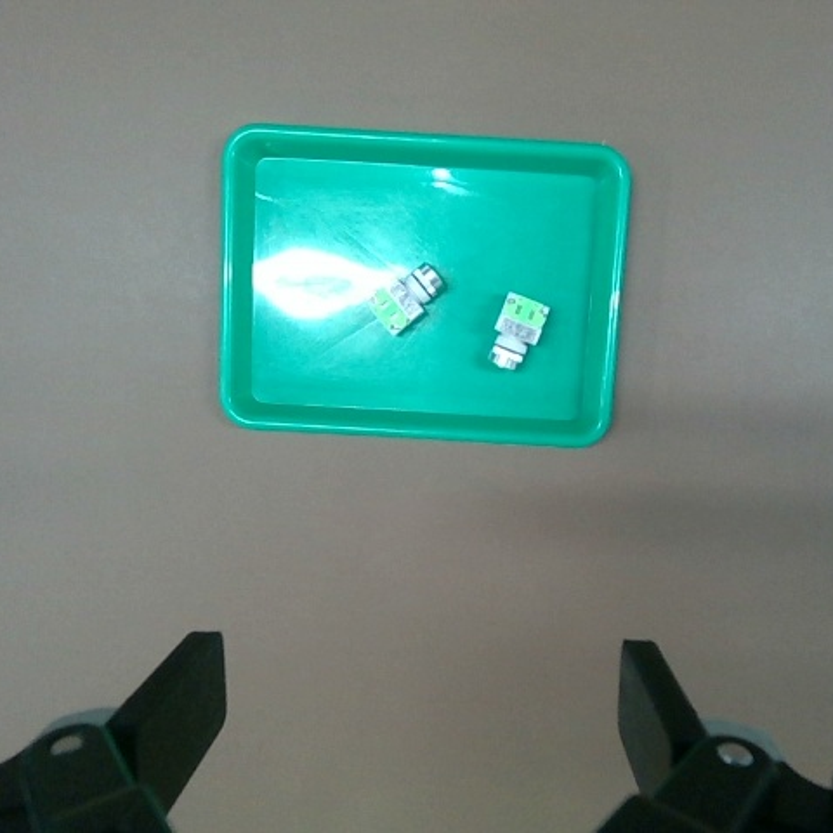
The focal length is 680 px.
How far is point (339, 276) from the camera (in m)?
0.588
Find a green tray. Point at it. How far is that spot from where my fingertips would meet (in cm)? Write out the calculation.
Where the fingertips would meet: pixel (423, 678), depth ≈ 16.4 cm
Green tray: pixel (334, 212), depth ≈ 58.0 cm
Forward = object depth - fingertip depth = 58.0 - 16.4 = 41.6 cm
Right of the fingertips ≈ -10.3 cm
Down from the fingertips ≈ -24.5 cm
Distance = √(forward² + right² + down²) = √(41.6² + (-10.3)² + (-24.5)²) = 49.4 cm
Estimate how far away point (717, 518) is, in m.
0.620
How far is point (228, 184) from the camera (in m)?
0.556
